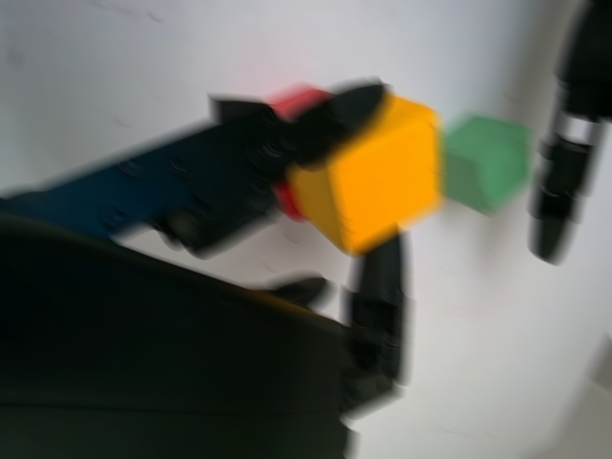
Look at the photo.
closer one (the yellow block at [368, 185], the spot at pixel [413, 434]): The yellow block at [368, 185]
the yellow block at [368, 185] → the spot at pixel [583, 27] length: 0.192 metres
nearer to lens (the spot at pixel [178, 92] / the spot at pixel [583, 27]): The spot at pixel [178, 92]
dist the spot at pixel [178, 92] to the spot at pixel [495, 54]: 0.227 metres
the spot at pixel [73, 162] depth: 0.177 metres
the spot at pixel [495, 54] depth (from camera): 0.273 metres
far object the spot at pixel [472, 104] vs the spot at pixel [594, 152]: The spot at pixel [472, 104]
